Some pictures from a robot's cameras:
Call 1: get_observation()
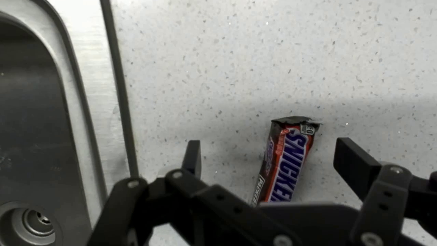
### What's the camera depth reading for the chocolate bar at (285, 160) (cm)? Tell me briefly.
Estimated at 19.0 centimeters.

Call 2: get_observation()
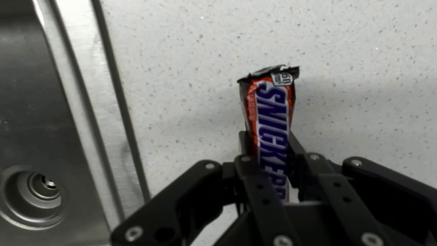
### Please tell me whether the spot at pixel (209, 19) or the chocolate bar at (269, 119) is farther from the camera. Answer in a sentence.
That's the spot at pixel (209, 19).

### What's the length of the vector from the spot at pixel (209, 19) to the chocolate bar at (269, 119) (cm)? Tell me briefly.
Around 10.7 centimeters, point to point.

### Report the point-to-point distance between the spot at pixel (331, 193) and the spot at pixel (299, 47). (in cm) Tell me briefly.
Roughly 15.2 centimeters.

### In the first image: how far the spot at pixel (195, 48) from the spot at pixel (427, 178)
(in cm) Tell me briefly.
Roughly 23.6 centimeters.

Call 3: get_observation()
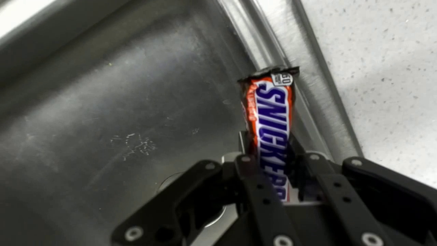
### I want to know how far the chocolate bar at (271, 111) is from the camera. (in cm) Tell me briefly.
Depth: 14.2 centimeters.

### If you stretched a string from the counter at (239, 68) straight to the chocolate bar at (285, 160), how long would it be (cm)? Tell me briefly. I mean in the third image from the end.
Around 8.0 centimeters.

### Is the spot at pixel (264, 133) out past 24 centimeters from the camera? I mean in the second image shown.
No

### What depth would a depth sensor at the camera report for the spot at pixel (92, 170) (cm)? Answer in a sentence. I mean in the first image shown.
It's about 21.3 centimeters away.

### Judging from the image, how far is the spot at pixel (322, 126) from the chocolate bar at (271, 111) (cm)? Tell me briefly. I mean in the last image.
Roughly 9.7 centimeters in a straight line.

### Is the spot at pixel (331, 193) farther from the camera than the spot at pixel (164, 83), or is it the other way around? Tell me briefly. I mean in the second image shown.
Farther: the spot at pixel (164, 83)

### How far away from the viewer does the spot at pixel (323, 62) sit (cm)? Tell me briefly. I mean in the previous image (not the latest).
Roughly 21.7 centimeters.

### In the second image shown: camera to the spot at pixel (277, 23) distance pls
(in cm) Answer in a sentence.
It's about 20.6 centimeters away.

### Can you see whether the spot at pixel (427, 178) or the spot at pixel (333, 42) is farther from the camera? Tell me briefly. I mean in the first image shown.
Probably the spot at pixel (427, 178).

